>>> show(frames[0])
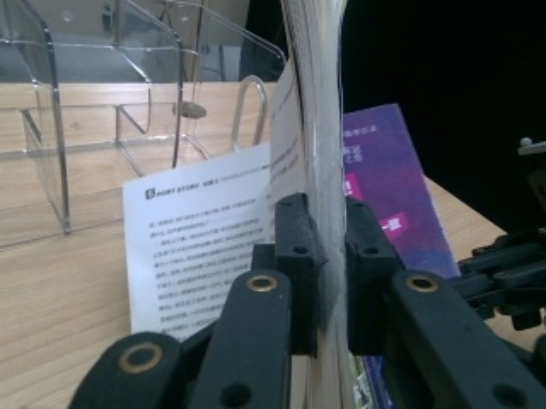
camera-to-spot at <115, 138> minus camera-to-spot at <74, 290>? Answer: By about 15cm.
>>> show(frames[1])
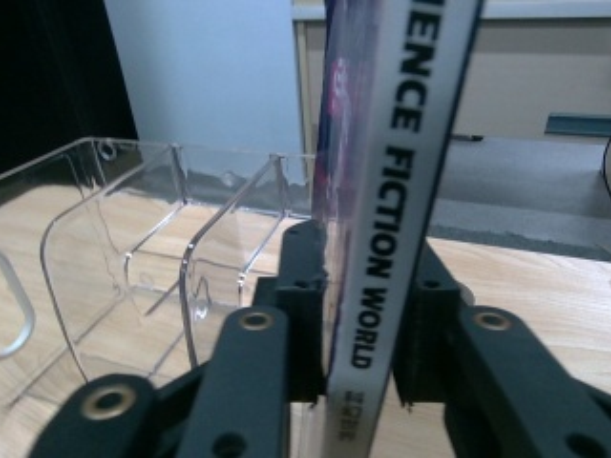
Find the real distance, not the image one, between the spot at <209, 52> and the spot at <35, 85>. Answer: 60cm
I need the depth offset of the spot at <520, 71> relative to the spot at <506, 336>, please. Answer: Estimated 116cm.
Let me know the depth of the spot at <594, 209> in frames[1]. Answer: 155cm or so.
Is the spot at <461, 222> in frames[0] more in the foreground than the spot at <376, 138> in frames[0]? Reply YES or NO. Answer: NO.
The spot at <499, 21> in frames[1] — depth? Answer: Its depth is about 118cm.
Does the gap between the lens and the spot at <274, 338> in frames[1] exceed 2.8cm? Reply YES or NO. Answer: YES.
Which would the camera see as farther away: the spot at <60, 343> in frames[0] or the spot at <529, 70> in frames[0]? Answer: The spot at <529, 70> in frames[0].
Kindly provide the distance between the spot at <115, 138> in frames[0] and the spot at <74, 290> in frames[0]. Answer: Looks like 20cm.
